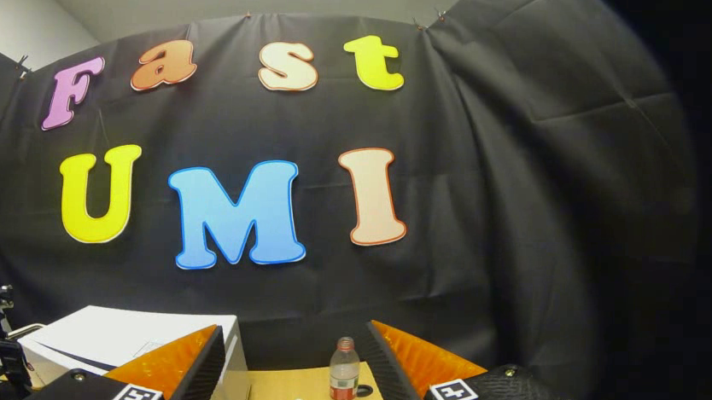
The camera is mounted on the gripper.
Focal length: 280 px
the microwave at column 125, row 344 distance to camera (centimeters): 28
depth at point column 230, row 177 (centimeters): 66
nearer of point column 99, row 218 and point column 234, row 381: point column 234, row 381
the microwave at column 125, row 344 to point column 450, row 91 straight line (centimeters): 115
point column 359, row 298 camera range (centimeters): 72
